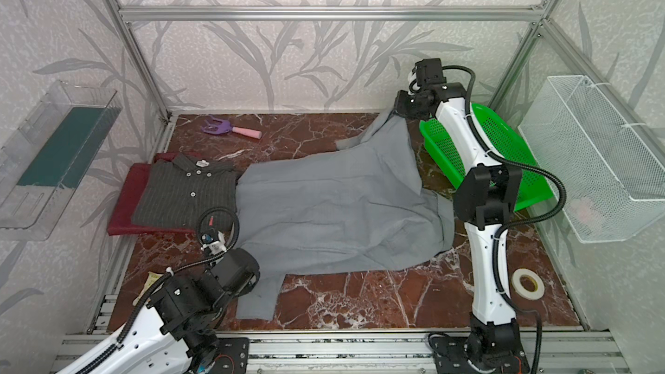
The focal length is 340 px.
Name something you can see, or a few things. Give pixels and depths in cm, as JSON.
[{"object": "purple pink toy rake", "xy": [218, 126], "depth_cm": 121.3}, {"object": "maroon folded shirt", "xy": [131, 187], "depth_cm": 102.1}, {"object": "dark striped folded shirt", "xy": [182, 190], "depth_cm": 96.7}]
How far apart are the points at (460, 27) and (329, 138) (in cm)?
53.6
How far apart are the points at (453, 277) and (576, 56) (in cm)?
64.0
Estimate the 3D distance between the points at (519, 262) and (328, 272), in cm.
50.7
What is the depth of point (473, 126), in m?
0.691
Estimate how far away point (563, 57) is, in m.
0.901
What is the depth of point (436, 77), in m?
0.821
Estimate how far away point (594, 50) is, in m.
0.833
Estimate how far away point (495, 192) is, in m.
0.663
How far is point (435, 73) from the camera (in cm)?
82.1
